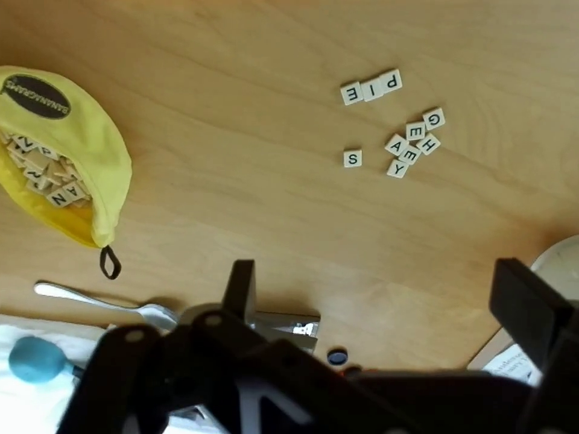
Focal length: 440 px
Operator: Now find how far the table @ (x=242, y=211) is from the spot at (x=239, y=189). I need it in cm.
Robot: 3.0
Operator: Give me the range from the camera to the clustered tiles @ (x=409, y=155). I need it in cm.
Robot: 46.9
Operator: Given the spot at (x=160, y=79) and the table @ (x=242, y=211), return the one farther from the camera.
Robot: table @ (x=242, y=211)
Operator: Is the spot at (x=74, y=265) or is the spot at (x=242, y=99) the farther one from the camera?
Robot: spot at (x=74, y=265)
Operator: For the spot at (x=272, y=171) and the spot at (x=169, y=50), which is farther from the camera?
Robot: spot at (x=272, y=171)
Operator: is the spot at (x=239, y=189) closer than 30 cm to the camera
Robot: no
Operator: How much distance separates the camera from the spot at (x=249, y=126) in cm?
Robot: 44.8
